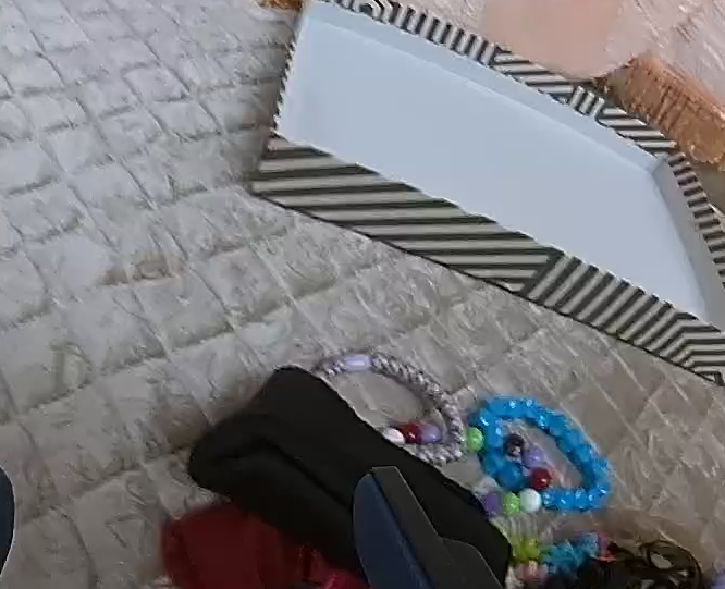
> Distance from the surface at (538,355) to the surface at (72,441)?
0.222 meters
> Distance from the surface at (329,315) to the surface at (280,488)?
0.107 meters
> Distance from the surface at (156,393) to the surface at (47,237)?
0.085 meters
> Which is nearer to the camera, would you say: the surface at (280,488) or the surface at (156,393)?
the surface at (280,488)
> What's the depth to the surface at (538,355)?
0.327 meters
> Can you tell if the surface at (47,237) is more than 0.17 meters away from the camera? (yes/no)
yes
